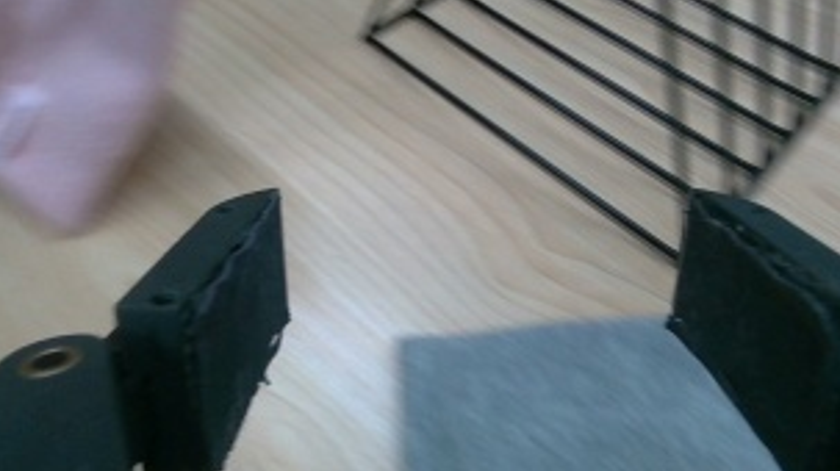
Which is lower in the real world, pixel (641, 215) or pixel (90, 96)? pixel (641, 215)
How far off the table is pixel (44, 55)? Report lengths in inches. 2.0
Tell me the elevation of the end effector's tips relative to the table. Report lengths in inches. 4.4
